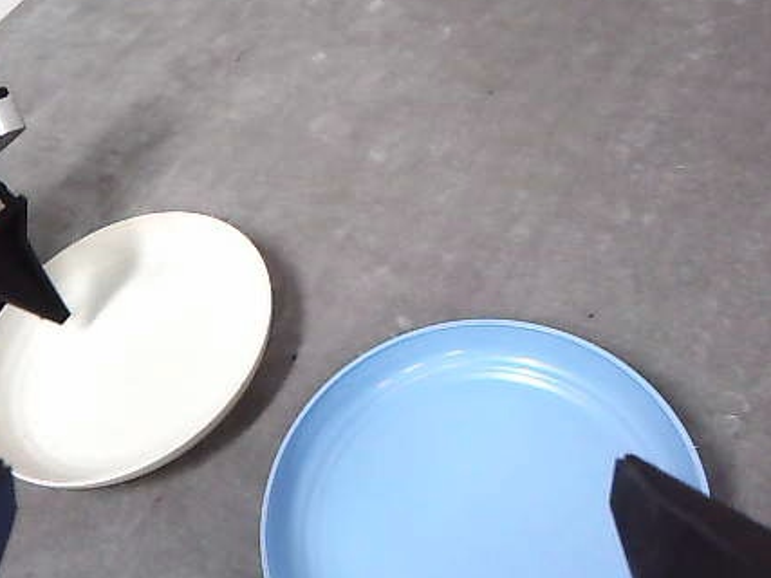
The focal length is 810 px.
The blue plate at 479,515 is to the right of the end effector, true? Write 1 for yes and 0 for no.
1
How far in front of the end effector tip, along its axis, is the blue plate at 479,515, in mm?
214
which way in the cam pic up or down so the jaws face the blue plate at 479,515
down
